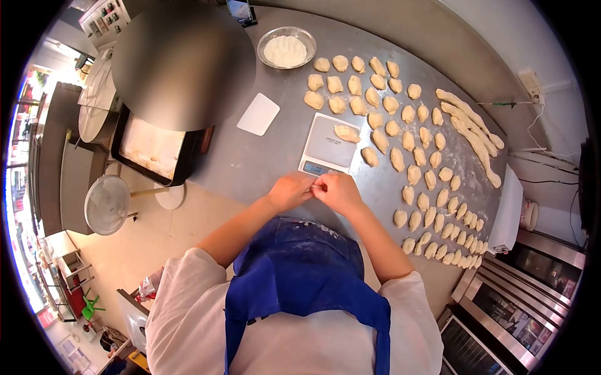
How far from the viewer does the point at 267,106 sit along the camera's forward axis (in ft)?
1.856

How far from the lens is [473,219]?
57.0 cm

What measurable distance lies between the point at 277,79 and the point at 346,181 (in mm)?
422

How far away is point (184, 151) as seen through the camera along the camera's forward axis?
1.615 ft

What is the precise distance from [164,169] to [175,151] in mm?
73

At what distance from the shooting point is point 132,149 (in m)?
0.503

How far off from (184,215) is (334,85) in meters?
1.376

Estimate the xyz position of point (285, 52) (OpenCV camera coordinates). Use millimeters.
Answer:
(-53, -451, 533)

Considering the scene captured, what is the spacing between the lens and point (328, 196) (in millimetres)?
416

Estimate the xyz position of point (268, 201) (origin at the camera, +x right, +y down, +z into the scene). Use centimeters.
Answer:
(-7.5, 3.8, 44.5)

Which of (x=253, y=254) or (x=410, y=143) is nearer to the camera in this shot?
(x=253, y=254)

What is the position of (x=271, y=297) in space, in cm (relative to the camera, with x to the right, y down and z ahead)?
(-3.4, 13.3, 19.7)

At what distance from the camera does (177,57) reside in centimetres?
45.5

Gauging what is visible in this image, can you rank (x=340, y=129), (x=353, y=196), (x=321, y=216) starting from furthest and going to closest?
(x=321, y=216), (x=340, y=129), (x=353, y=196)

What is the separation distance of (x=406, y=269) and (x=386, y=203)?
0.958 ft

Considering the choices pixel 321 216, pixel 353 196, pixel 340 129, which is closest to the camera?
pixel 353 196

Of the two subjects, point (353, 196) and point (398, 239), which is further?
point (398, 239)

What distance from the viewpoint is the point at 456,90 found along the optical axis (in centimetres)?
56.0

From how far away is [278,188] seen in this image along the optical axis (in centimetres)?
46.0

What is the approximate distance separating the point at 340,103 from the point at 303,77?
0.521 ft

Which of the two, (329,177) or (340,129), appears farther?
(340,129)

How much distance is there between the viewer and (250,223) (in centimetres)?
41.4

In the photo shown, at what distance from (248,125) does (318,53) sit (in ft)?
1.162
